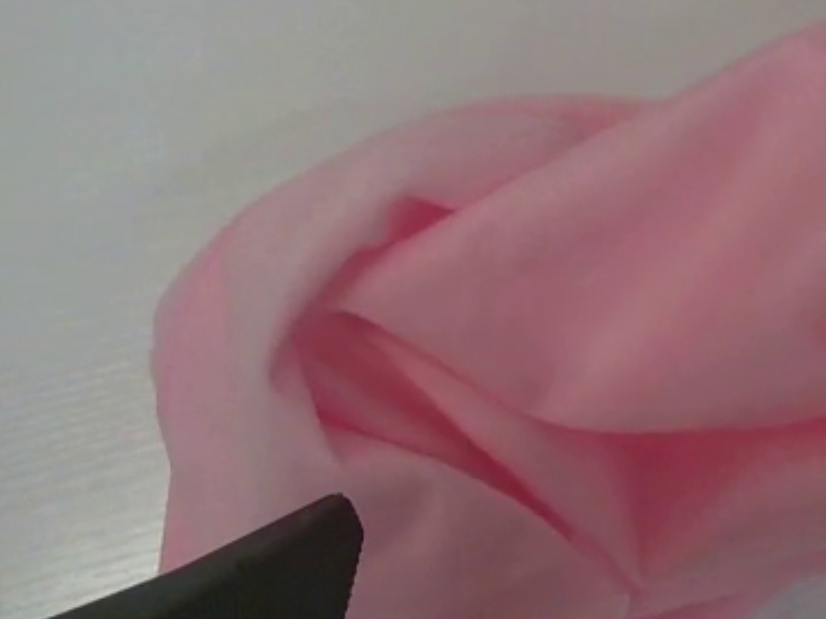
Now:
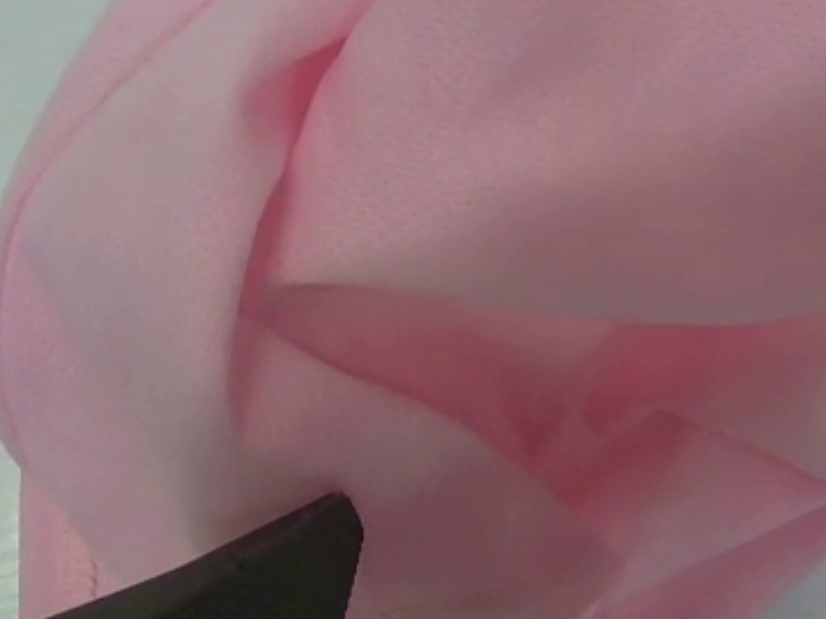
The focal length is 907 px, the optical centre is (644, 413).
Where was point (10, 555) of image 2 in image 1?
[159, 518]
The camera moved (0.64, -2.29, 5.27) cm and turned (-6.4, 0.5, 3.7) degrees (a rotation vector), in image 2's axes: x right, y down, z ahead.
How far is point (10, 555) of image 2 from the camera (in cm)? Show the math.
In image 1: (159, 518)
Lens distortion: too large to triangulate
Estimated depth ≈ 20.9 cm
